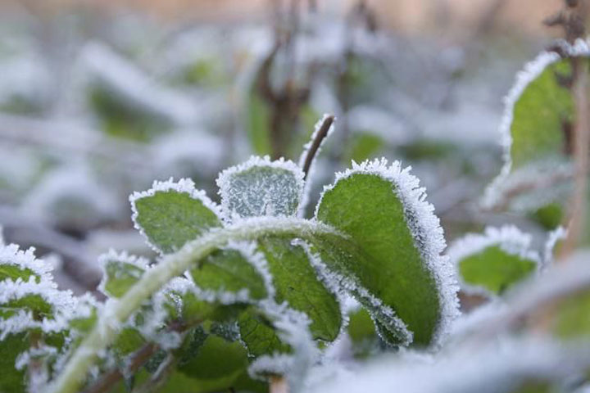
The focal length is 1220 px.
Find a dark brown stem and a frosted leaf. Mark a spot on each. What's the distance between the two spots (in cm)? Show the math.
Dark brown stem: pixel (317, 143), depth ≈ 15.0 cm
Frosted leaf: pixel (391, 246), depth ≈ 13.5 cm
Difference in the image plane ≈ 1.4 cm
Depth difference = 15.0 - 13.5 = 1.5 cm
Total distance = √(difference in the image plane² + depth difference²) = √(1.4² + 1.5²) = 2.1 cm
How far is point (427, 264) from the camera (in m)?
0.134
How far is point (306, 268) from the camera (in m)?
0.136
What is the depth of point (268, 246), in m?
0.134
